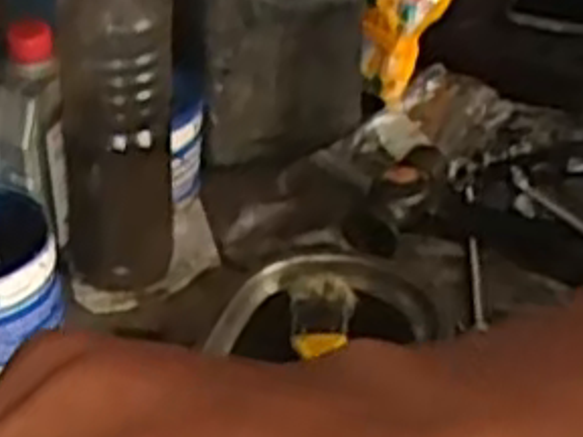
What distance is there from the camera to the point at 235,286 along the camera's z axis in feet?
2.908

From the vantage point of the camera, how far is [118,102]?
76.6cm

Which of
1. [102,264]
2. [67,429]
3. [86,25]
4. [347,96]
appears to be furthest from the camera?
[347,96]

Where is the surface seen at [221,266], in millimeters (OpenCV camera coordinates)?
(-52, 35, 887)

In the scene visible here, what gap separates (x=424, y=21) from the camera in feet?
3.340

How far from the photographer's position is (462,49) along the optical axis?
1034 mm

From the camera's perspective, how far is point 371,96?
1.029m

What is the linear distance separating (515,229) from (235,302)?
0.677 ft

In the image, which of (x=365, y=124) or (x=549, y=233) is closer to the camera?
(x=549, y=233)

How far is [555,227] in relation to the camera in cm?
86.9

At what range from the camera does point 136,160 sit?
809 mm

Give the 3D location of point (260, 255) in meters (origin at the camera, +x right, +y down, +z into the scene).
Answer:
(-0.024, 0.028, 0.901)

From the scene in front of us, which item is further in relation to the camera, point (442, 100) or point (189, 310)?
point (442, 100)

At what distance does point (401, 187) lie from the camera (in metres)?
0.910

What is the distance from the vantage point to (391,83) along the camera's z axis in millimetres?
1005

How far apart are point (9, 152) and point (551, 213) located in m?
0.382

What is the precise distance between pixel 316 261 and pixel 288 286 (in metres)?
0.032

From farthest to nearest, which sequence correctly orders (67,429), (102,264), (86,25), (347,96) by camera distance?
(347,96) → (102,264) → (86,25) → (67,429)

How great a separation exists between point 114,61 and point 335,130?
0.976 ft

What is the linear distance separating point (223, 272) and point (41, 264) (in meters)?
0.166

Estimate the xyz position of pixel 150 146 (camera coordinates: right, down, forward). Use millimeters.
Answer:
(-96, -50, 814)

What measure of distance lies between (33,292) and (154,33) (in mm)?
186
